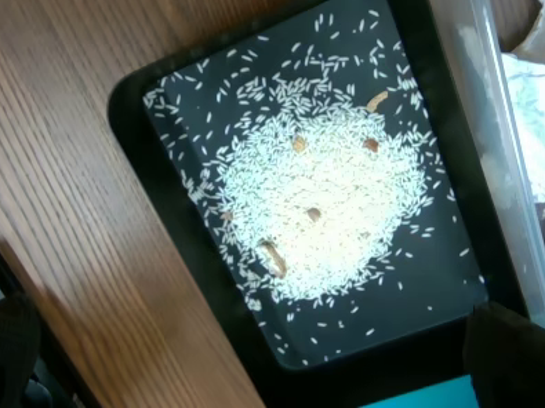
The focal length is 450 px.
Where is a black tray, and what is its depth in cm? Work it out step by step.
Location: (382, 365)
Edges: (192, 271), (472, 143)
Span in pixels = √((472 − 192)² + (271 − 143)²) = 308 px
True span ≈ 20.8 cm
Depth = focal length × true span ÷ span in pixels = 450 × 20.8 ÷ 308 = 30.4 cm
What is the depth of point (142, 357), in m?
0.36
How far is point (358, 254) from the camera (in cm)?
32.0
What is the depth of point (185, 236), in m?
0.32
